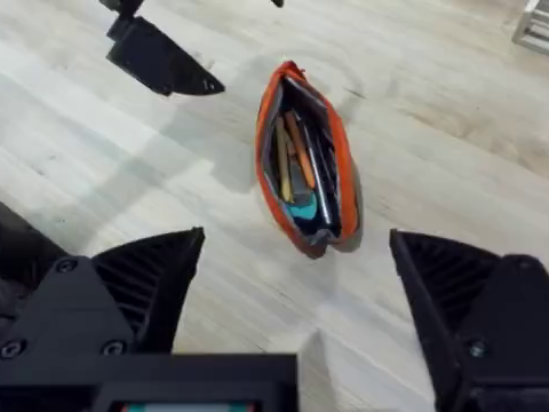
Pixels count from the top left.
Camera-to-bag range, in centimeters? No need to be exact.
Roughly 49 cm.
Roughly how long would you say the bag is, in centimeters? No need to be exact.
Roughly 22 cm.
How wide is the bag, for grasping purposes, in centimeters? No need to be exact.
Roughly 10 cm.
